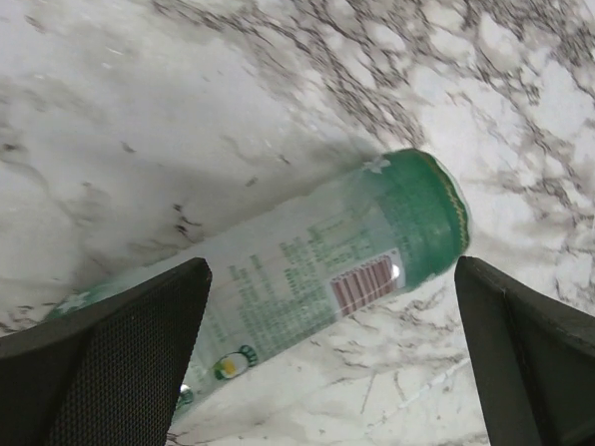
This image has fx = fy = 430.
In which direction and by how much should the end effector translate sideways to align with the marble? Use centimetres. No need to be exact. Positive means right. -8
how far is the marble in front of gripper along the direction its pointing
Use centimetres. No need to be exact. 7
